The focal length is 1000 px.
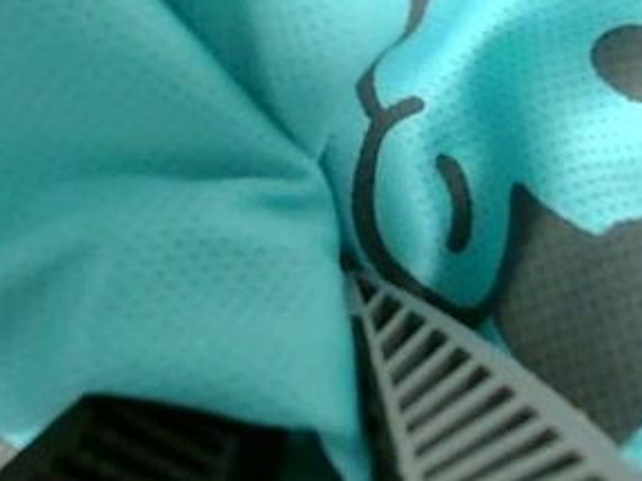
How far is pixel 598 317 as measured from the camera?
123mm

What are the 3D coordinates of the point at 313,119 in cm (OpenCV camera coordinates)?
(-0.1, -1.4, 11.5)

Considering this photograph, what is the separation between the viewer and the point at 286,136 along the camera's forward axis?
0.115 m

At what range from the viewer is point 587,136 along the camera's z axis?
0.120 meters

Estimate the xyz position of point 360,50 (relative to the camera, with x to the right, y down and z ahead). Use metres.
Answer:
(0.004, -0.022, 0.114)

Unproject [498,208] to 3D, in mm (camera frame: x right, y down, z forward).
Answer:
(22, -4, 124)

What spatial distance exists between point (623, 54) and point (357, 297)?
0.044 m

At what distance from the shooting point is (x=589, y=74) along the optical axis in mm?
120

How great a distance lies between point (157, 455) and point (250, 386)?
1.1 cm

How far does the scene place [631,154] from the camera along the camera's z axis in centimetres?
12.2

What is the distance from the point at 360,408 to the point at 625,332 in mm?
38

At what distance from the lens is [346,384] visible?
104 millimetres

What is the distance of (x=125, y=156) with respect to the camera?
0.369 feet

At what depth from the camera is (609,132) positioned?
121 millimetres

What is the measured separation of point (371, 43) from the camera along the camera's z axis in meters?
0.114

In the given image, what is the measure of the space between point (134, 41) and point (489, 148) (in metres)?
0.045
